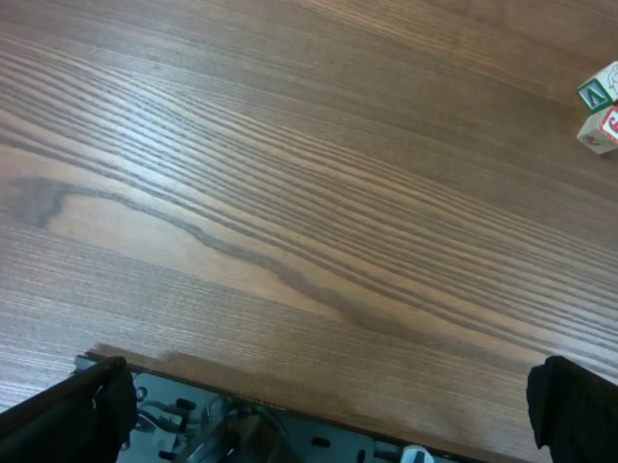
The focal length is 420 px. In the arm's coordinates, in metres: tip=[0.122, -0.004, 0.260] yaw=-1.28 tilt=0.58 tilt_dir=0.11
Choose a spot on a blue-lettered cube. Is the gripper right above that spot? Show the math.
Blue-lettered cube: at (603, 89)
Where the gripper would land: (303, 306)
Error right in the picture ≈ 0.277 m
Error up in the picture ≈ 0.202 m
Picture right, in the arm's axes = (cos(yaw), sin(yaw)) = (cos(-1.28), sin(-1.28)) = (0.287, -0.958)
Picture up, in the arm's axes = (-sin(yaw), cos(yaw)) = (0.958, 0.287)
Move = error right * picture right + error up * picture up = 0.277 * (0.287, -0.958) + 0.202 * (0.958, 0.287) = (0.273, -0.207) m
Target = tip + move = (0.122, -0.004) + (0.273, -0.207) = (0.395, -0.211) m
Length of the move = sqrt(0.273^2 + (-0.207)^2) = 0.343 m
Lined up (within 0.02 m)? 0.343 >= 0.02, so no
